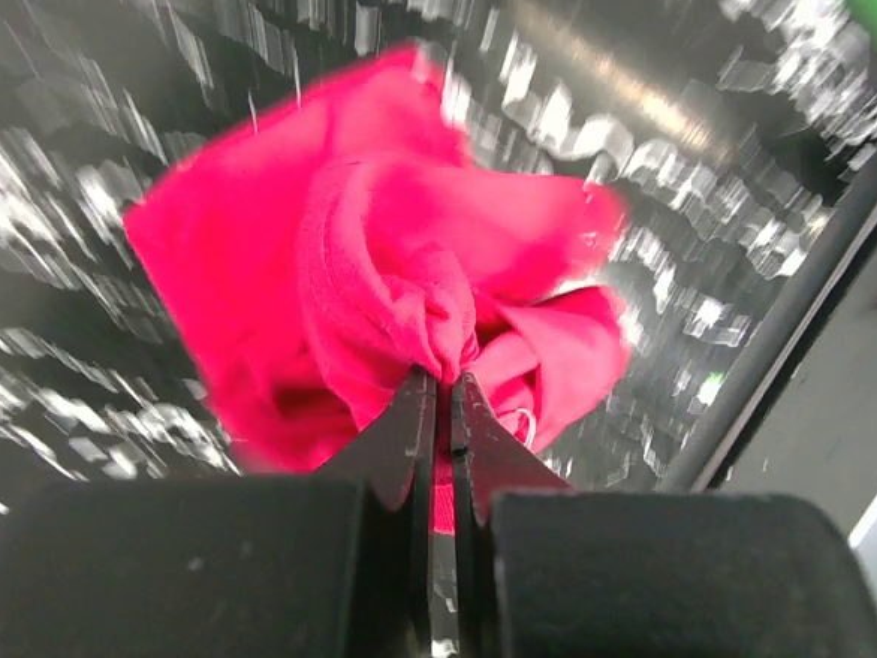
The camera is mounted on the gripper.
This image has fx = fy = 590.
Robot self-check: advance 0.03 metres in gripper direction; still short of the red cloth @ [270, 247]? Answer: yes
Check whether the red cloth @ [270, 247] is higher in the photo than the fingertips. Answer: Yes.
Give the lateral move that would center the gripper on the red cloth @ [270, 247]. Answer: My estimate is 2.2 inches to the left.
